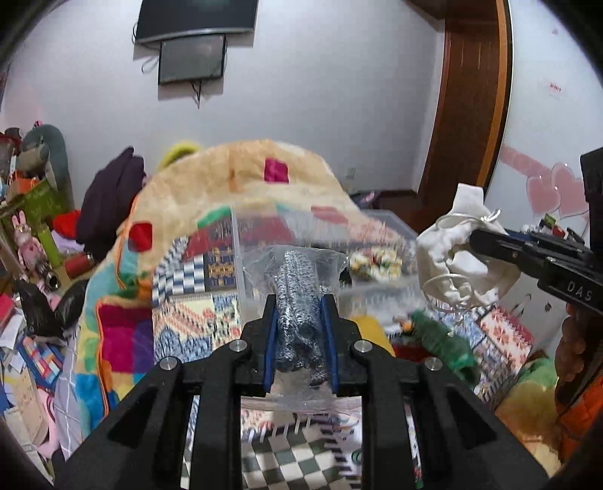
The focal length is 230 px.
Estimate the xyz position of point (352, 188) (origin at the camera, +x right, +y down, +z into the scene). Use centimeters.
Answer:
(35.8, -39.4, 160.3)

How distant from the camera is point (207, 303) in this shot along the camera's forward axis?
0.842 ft

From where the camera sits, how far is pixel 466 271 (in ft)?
0.429

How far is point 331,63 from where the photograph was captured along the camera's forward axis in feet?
4.155

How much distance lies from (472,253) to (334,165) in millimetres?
1774

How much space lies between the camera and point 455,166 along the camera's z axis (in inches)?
67.11

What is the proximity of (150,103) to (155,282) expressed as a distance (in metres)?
1.363

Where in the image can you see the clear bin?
(392,222)

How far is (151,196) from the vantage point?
23.57 inches

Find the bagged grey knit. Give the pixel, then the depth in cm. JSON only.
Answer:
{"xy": [297, 301], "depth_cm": 10.6}

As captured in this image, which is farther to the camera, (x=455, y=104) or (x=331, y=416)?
(x=455, y=104)

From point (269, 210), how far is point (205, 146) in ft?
3.630

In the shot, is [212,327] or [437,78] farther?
[437,78]

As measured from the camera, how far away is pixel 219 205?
60.4 centimetres

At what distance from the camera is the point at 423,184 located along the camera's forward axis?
2.126 meters

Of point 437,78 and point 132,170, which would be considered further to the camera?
point 437,78

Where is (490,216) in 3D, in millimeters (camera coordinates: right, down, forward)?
(146, -21, 135)

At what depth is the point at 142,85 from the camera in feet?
2.948

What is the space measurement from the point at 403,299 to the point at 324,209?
0.462m
